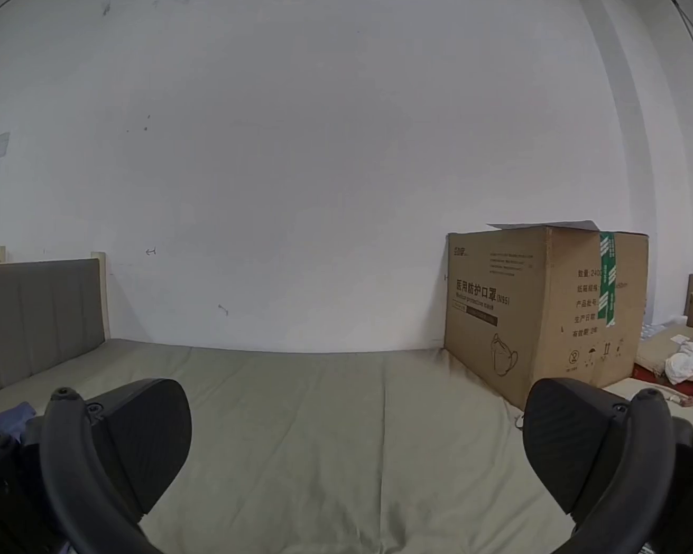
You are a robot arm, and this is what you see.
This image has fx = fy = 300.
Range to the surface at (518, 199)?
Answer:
Approximately 48.3 in
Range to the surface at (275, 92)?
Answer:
Approximately 42.5 in
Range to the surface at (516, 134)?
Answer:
Approximately 46.8 in
